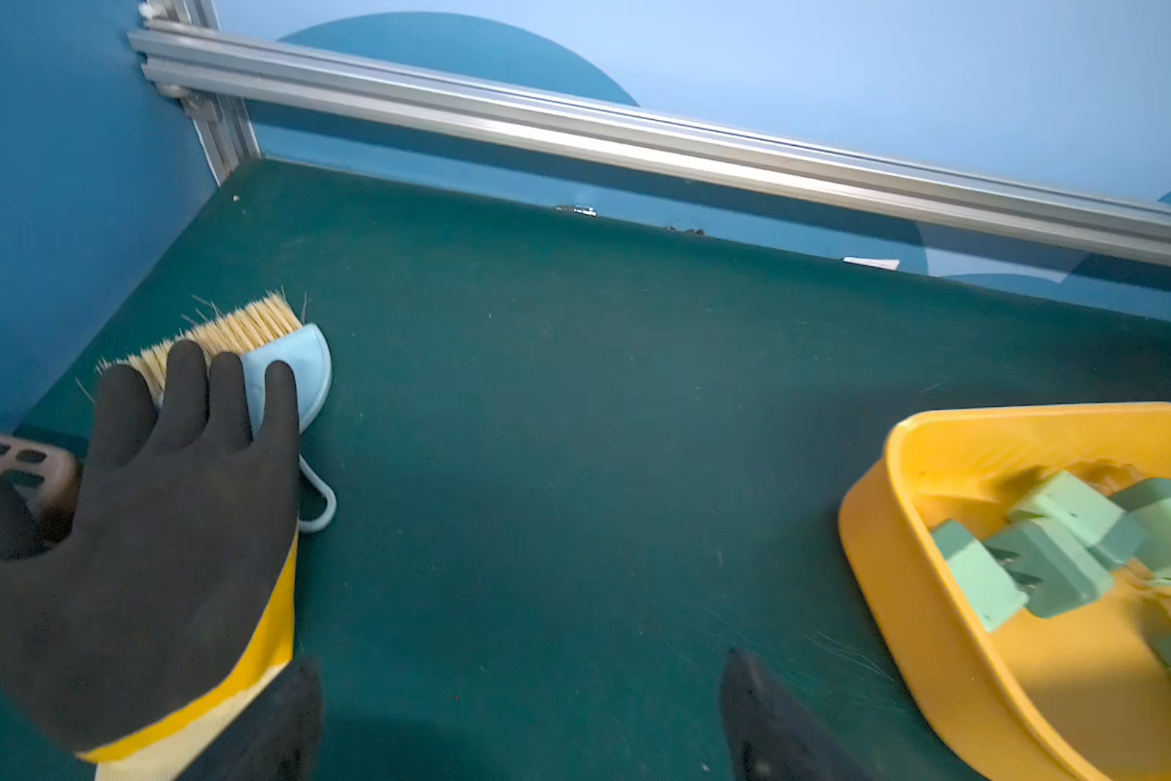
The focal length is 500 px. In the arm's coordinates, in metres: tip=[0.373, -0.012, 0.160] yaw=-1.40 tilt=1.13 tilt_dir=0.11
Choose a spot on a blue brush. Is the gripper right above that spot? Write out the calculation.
Blue brush: at (310, 365)
Spot straight below the gripper: (482, 718)
Gap right in the picture ≈ -0.110 m
Gap up in the picture ≈ 0.163 m
Picture right, in the arm's axes = (cos(yaw), sin(yaw)) = (cos(-1.40), sin(-1.40)) = (0.170, -0.985)
Picture up, in the arm's axes = (-sin(yaw), cos(yaw)) = (0.985, 0.170)
Move = gap right × picture right + gap up × picture up = -0.110 × (0.170, -0.985) + 0.163 × (0.985, 0.170) = (0.142, 0.136) m
Target = tip + move = (0.373, -0.012) + (0.142, 0.136) = (0.515, 0.124) m
Distance to move = √(0.142² + 0.136²) = 0.197 m
Lined up (within 0.02 m)? 0.197 ≥ 0.02, so no
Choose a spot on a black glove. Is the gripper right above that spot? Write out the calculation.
Black glove: at (143, 526)
Spot straight below the gripper: (482, 718)
Gap right in the picture ≈ -0.146 m
Gap up in the picture ≈ 0.060 m
Picture right, in the arm's axes = (cos(yaw), sin(yaw)) = (cos(-1.40), sin(-1.40)) = (0.170, -0.985)
Picture up, in the arm's axes = (-sin(yaw), cos(yaw)) = (0.985, 0.170)
Move = gap right × picture right + gap up × picture up = -0.146 × (0.170, -0.985) + 0.060 × (0.985, 0.170) = (0.034, 0.154) m
Target = tip + move = (0.373, -0.012) + (0.034, 0.154) = (0.407, 0.142) m
Distance to move = √(0.034² + 0.154²) = 0.158 m
Lined up (within 0.02 m)? 0.158 ≥ 0.02, so no
